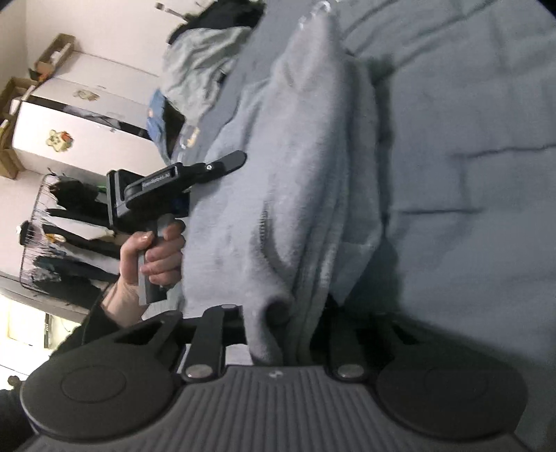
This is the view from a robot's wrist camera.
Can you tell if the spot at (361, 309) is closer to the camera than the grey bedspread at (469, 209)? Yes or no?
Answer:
No
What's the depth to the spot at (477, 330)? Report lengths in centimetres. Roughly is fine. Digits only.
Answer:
8
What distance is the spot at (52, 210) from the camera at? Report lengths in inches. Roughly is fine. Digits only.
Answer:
56
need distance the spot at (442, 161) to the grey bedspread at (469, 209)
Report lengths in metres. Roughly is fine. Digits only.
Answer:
0.03
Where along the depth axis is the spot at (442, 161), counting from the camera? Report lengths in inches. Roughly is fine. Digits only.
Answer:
5
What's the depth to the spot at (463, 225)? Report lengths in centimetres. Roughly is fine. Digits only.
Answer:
10
